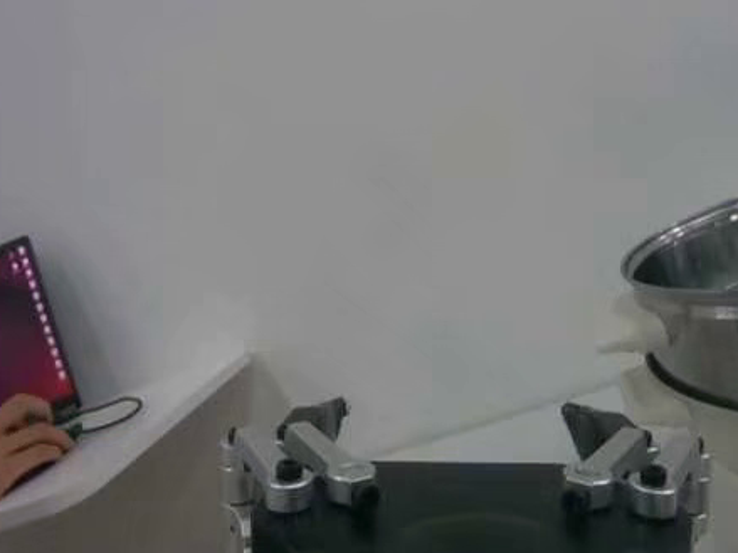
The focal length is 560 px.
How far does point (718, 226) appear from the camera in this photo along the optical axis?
17.82 inches

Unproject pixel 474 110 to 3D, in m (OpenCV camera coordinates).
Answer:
(0.135, -0.210, 0.690)

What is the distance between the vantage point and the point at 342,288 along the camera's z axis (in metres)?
0.767

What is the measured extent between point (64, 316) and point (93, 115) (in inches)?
11.66

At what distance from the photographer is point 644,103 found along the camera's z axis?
2.102 feet

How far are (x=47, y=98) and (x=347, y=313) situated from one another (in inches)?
20.14

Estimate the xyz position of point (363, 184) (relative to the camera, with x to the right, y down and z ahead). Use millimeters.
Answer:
(-4, -121, 738)

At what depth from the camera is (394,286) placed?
0.749 meters

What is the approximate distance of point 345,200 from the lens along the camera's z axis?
747 millimetres

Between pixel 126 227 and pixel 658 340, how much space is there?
0.725 m

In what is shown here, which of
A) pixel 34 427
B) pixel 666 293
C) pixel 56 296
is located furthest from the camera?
pixel 56 296

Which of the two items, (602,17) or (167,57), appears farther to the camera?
(167,57)

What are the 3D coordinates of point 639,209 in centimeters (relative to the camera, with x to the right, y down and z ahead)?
(34.0, -8.4, 66.1)

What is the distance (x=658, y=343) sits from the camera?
338 millimetres

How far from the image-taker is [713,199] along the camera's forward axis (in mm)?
638

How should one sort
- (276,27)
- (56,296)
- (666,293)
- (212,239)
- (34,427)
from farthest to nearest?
1. (56,296)
2. (212,239)
3. (276,27)
4. (34,427)
5. (666,293)

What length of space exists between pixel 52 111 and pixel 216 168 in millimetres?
248

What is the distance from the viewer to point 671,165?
64.4cm

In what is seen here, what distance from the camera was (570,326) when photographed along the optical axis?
70.2cm

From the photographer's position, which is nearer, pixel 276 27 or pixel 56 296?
pixel 276 27

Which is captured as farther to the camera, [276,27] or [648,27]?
[276,27]

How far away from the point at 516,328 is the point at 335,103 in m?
0.378

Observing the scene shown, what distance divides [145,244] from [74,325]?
172 millimetres
